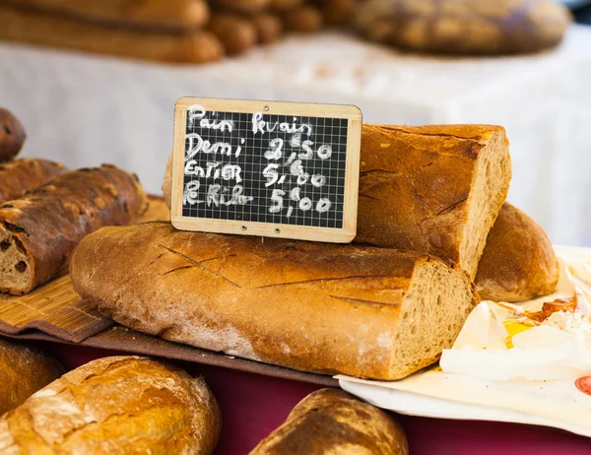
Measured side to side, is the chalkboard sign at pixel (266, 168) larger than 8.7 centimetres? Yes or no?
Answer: Yes
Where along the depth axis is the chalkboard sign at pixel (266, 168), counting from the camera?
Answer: ~808 millimetres
